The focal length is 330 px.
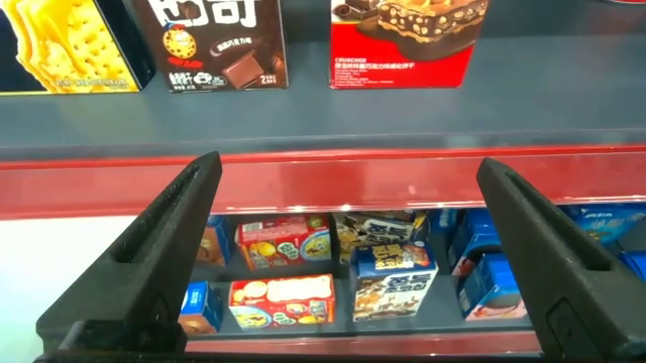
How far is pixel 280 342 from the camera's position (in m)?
0.509

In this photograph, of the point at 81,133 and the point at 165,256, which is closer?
the point at 165,256

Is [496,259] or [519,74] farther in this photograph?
[496,259]

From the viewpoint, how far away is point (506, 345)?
1.708 ft

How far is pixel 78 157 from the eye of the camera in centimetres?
22.2

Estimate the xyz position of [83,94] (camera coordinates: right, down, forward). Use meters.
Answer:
(-0.183, -0.069, 0.255)

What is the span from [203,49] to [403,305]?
426 mm

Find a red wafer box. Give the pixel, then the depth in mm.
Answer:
(404,40), 220 mm

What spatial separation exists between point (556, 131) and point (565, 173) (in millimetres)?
29

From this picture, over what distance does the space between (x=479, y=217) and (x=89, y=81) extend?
0.494 metres

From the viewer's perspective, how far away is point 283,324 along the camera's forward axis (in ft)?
1.624

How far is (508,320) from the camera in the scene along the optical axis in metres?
0.515

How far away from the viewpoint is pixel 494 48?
0.288 m

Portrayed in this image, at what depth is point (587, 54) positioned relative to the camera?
11.08 inches

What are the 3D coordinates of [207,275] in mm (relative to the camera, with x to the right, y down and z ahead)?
(-188, 151, 548)

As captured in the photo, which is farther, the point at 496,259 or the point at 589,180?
the point at 496,259

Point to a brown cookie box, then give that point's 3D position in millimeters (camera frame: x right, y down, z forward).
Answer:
(212, 40), at (-73, -96, 222)

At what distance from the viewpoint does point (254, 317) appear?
474 millimetres

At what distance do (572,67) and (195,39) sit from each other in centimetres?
29.4
